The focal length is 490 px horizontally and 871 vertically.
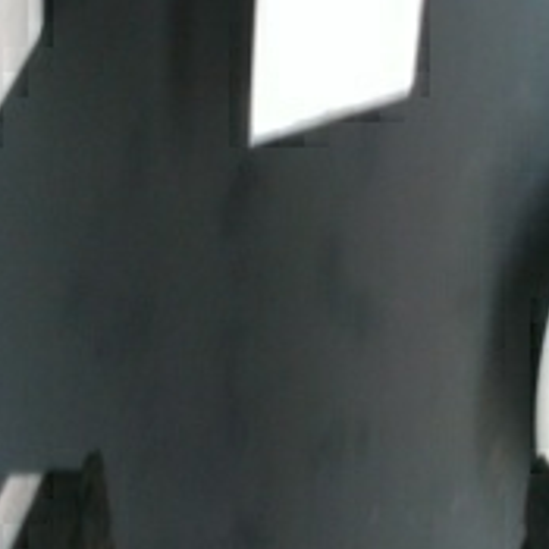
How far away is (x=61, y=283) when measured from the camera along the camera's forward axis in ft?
0.486

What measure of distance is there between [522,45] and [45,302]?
14.5 cm

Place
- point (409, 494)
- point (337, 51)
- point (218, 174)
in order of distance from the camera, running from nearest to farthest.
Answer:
point (337, 51) < point (218, 174) < point (409, 494)

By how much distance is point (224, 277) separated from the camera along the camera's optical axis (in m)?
0.150

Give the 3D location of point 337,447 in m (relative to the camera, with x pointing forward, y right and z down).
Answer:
(0.163, 0.021, 0.032)

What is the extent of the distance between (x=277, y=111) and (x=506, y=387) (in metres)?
0.101

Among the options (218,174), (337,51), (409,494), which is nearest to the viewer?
(337,51)

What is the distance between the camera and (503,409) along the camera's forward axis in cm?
16.3

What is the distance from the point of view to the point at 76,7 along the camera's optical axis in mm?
133

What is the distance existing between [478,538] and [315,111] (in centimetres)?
11.4

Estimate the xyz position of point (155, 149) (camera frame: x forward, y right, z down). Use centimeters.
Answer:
(14.2, -3.4, -2.0)

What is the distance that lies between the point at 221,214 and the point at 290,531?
0.216ft

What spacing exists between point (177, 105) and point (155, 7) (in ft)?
0.051

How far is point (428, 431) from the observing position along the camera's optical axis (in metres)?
0.163

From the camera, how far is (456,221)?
0.149m

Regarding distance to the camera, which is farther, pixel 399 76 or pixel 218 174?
pixel 218 174

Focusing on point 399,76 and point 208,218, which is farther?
point 208,218

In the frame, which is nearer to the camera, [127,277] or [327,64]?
[327,64]

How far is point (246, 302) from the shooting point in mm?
152

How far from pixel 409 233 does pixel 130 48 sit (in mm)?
86

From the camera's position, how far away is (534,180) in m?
0.148

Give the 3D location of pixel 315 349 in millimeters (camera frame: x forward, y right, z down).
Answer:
(156, 13, 13)

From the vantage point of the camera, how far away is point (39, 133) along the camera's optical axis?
139 mm
